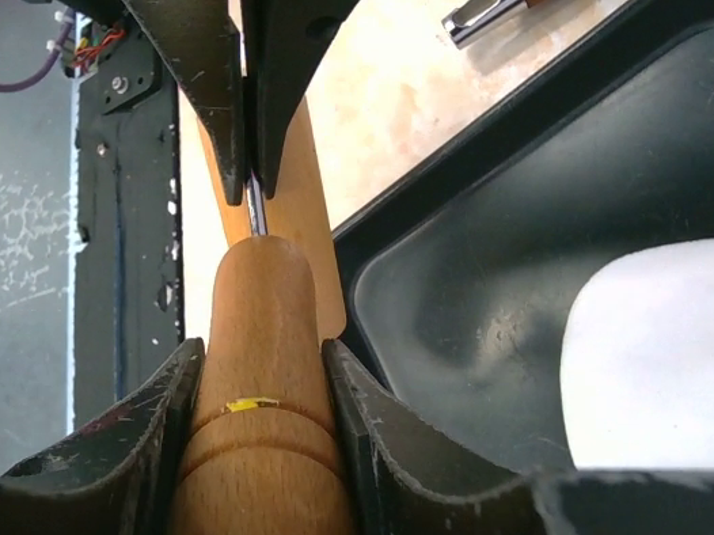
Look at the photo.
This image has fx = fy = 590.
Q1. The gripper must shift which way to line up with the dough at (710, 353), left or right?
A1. right

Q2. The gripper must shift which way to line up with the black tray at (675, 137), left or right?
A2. right

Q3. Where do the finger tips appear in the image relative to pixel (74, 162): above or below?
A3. below

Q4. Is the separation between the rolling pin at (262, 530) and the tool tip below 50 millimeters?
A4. no

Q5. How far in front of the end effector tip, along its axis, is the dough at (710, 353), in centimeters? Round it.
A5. 3 centimeters

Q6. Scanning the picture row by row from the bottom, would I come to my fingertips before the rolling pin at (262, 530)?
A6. no

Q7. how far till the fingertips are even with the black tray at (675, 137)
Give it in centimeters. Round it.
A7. 11 centimeters

